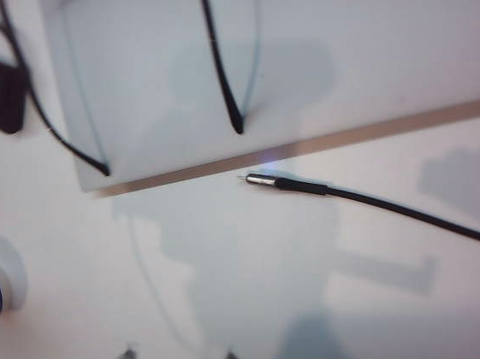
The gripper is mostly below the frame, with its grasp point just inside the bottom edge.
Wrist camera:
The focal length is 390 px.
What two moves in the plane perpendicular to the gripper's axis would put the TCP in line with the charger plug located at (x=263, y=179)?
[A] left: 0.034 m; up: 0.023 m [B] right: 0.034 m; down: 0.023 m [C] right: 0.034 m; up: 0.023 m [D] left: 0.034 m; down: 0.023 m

[B]

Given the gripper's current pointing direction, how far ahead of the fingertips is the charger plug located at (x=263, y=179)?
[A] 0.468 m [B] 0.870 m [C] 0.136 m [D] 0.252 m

[C]

